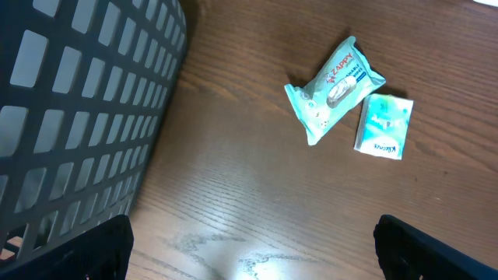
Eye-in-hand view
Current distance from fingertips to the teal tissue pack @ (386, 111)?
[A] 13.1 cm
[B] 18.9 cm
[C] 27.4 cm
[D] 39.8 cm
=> [C] 27.4 cm
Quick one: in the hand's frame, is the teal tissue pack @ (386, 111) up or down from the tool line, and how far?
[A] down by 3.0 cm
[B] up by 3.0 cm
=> [A] down by 3.0 cm
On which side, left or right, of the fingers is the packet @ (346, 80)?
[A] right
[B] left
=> [A] right
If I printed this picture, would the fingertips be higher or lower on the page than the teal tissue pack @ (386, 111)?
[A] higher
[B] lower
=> [B] lower
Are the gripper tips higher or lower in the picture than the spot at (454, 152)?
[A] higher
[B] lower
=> [B] lower
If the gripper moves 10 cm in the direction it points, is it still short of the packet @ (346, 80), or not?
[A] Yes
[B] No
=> [A] Yes
